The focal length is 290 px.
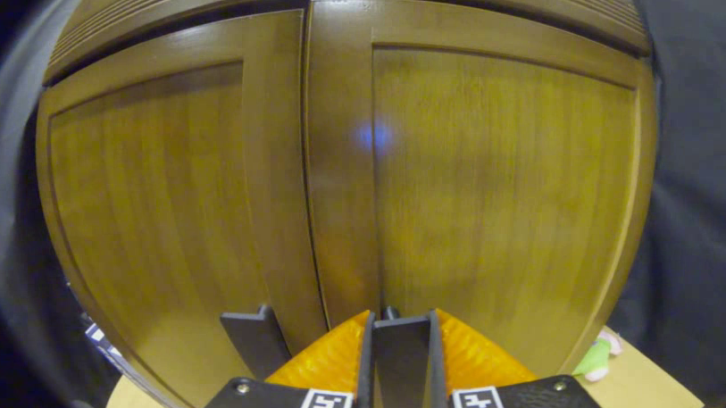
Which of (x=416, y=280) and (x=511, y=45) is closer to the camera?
(x=511, y=45)

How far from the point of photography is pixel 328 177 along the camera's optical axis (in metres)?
0.14

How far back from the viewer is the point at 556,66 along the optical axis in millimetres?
123

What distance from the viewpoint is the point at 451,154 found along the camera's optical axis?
141mm

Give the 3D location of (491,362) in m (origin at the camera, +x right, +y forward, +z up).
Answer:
(0.047, 0.086, -0.070)

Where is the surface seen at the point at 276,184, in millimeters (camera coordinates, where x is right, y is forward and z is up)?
(-45, 142, 11)

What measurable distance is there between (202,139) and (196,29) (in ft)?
0.24

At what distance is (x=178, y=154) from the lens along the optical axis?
135 millimetres

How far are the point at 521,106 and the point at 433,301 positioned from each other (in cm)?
14.6

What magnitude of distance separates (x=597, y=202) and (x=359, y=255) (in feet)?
0.57

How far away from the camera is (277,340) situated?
0.483 ft

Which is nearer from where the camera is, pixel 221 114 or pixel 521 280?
pixel 221 114

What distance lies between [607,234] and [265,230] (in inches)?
9.92

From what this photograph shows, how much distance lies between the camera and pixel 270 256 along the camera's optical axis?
0.15 metres

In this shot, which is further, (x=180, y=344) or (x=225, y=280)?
(x=180, y=344)

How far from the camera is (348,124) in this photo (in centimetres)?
13.2

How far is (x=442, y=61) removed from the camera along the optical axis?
0.405 ft
